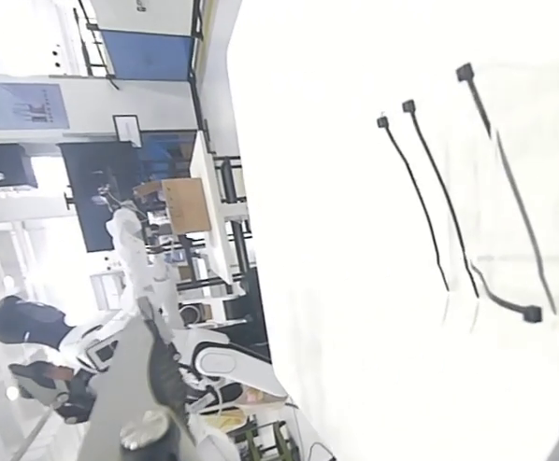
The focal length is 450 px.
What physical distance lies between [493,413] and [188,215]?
1858 mm

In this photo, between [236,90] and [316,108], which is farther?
[236,90]

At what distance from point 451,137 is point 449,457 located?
20.9cm

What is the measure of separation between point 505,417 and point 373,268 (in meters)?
0.16

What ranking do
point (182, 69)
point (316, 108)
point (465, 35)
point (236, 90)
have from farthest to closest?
point (182, 69) > point (236, 90) > point (316, 108) > point (465, 35)

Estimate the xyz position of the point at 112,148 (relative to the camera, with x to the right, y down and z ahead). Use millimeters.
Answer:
(-1601, -784, 5126)

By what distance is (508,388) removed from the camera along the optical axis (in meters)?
0.19

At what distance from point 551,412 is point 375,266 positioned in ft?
0.59

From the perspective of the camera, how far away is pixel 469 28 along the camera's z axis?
7.67 inches

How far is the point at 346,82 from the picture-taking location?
331mm

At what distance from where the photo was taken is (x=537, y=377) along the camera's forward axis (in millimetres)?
170

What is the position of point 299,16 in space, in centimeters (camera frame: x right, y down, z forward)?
(2.7, -18.4, 40.9)

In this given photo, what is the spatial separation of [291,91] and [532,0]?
0.32 metres

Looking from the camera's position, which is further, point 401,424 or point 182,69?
point 182,69

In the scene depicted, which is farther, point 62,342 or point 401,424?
point 62,342

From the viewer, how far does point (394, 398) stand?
32.3 centimetres

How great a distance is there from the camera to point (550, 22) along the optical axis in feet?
0.50

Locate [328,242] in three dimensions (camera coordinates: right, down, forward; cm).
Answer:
(5.6, 1.4, 42.4)

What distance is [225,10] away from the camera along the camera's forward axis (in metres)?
3.62

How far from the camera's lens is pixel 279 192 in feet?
1.88

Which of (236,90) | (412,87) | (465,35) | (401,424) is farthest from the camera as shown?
(236,90)

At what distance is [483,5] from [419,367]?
21.7cm

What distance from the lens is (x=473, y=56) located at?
0.638 feet
